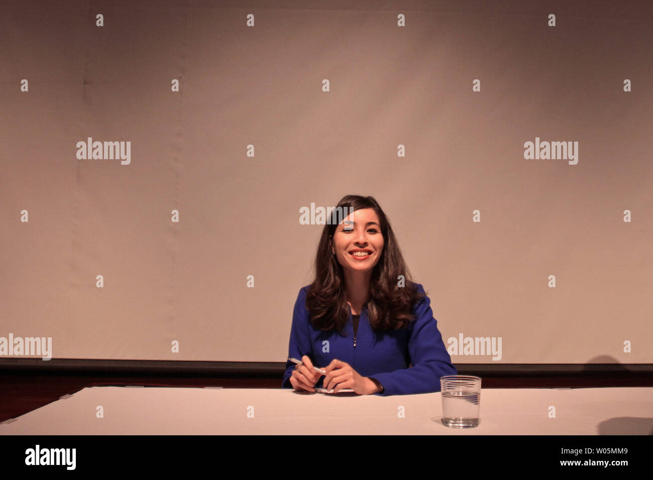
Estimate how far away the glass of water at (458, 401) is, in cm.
97.3
